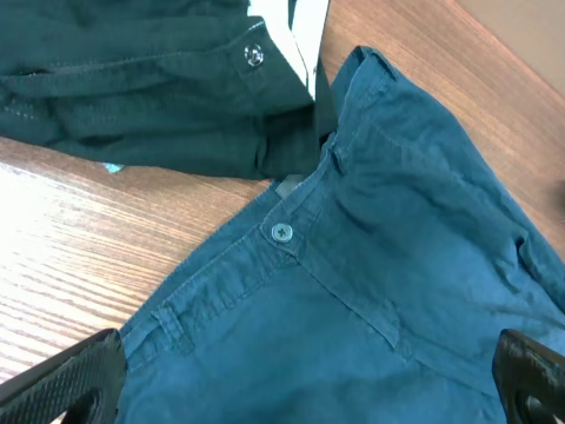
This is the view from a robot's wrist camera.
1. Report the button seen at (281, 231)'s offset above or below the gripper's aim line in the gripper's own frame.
down: 3.3 in
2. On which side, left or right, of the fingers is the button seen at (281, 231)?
left
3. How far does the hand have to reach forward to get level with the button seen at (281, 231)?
approximately 8.4 in
